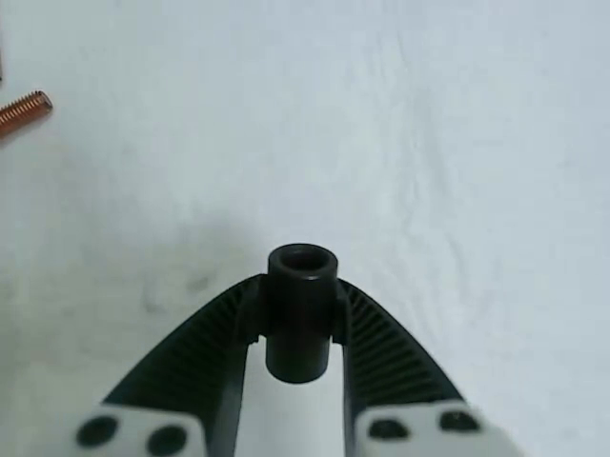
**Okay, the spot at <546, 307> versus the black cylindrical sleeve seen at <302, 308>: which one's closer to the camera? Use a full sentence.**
Measured from the camera, the closer of the spot at <546, 307> and the black cylindrical sleeve seen at <302, 308> is the black cylindrical sleeve seen at <302, 308>.

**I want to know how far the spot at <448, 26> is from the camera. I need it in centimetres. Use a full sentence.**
Judging by eye, the spot at <448, 26> is 19.0 cm from the camera.

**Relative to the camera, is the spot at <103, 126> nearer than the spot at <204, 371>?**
No.

